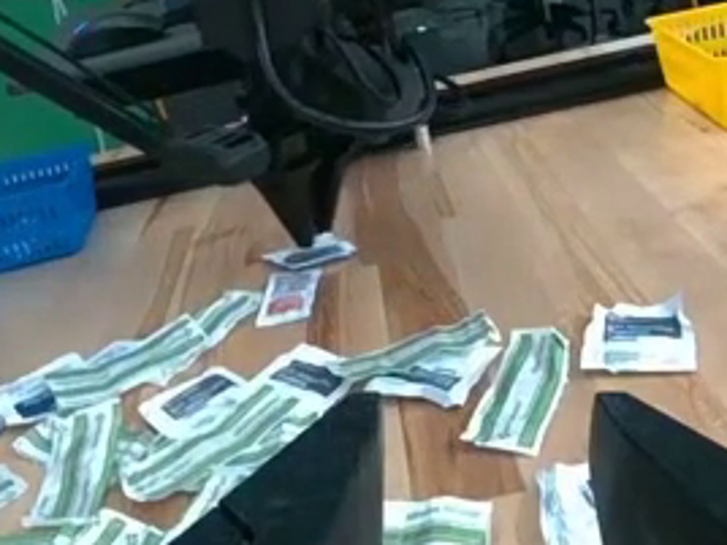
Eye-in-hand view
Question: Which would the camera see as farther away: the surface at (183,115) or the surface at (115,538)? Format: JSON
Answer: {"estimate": "surface at (183,115)"}

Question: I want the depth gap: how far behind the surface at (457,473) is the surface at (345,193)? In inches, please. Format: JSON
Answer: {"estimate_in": 12.2}

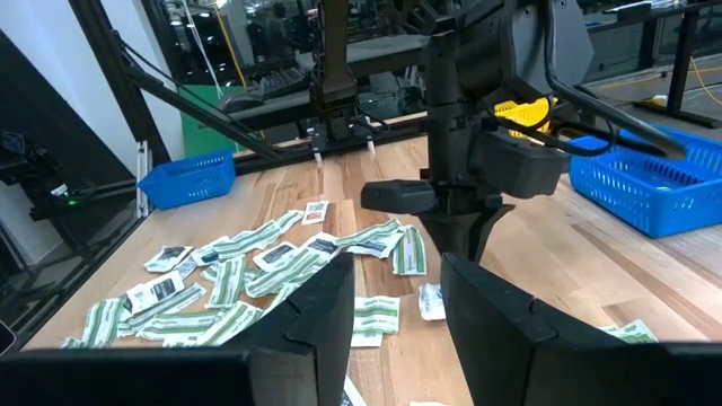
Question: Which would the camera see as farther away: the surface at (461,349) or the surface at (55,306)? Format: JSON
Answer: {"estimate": "surface at (55,306)"}

